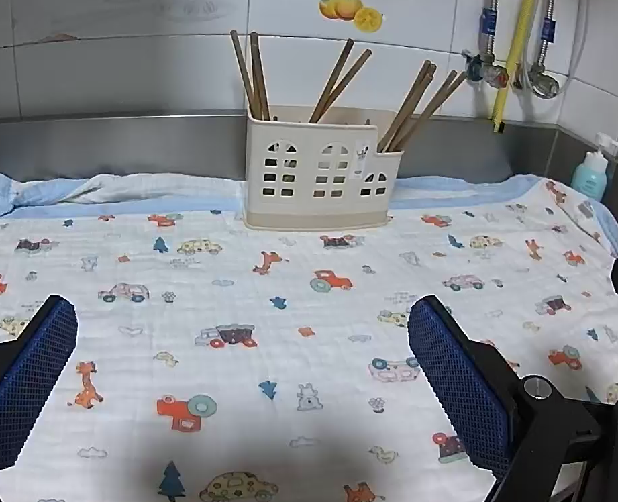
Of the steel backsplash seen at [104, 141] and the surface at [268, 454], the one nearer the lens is the surface at [268, 454].
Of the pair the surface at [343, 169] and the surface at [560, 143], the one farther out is the surface at [560, 143].
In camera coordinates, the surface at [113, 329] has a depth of 34.5 centimetres.
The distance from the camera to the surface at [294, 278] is 44.7 centimetres.
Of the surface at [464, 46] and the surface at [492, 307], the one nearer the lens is the surface at [492, 307].
